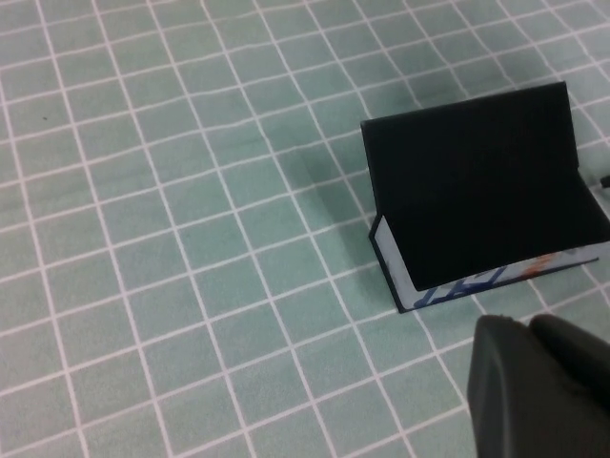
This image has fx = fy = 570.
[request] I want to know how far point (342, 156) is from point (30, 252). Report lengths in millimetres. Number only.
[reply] 253
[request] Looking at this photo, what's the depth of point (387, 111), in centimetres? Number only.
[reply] 51.0
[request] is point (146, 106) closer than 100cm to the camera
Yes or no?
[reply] yes
